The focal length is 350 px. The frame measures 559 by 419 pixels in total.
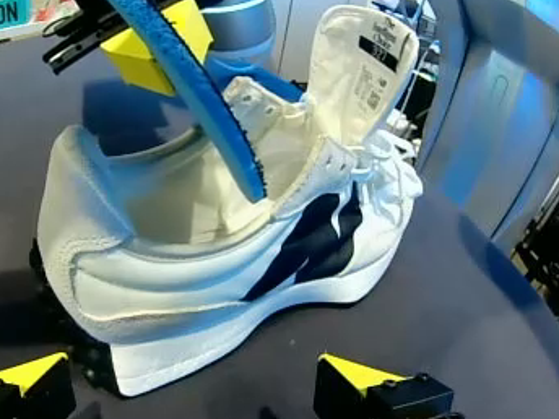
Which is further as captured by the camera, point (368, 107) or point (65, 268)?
point (368, 107)

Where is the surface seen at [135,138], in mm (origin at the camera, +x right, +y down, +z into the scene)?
(-149, -77, 336)

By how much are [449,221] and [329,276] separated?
221mm

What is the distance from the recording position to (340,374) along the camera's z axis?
10.0 centimetres

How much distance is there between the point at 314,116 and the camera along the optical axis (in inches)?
8.09

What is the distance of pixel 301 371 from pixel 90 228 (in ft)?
0.472

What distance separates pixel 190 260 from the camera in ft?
0.391

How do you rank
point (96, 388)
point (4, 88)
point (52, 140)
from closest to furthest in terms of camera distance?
point (96, 388) → point (52, 140) → point (4, 88)

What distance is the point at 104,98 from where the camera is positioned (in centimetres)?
40.7

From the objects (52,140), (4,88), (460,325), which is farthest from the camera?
(4,88)

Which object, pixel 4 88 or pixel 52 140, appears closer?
pixel 52 140

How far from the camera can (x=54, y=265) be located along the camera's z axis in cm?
10.6

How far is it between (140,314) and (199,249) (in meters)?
0.035

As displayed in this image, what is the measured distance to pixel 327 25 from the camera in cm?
18.7

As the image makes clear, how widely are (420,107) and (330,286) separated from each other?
2.601m

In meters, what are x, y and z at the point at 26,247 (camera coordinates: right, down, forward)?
(-0.178, 0.026, 0.196)

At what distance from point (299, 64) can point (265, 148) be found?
2675 mm

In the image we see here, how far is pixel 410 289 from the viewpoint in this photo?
258 millimetres

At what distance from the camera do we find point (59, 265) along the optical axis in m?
0.105

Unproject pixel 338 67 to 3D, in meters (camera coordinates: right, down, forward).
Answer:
(0.039, -0.084, 0.193)

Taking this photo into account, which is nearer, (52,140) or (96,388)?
(96,388)

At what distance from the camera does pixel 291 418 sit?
0.161 meters

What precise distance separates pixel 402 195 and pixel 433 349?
4.39 inches
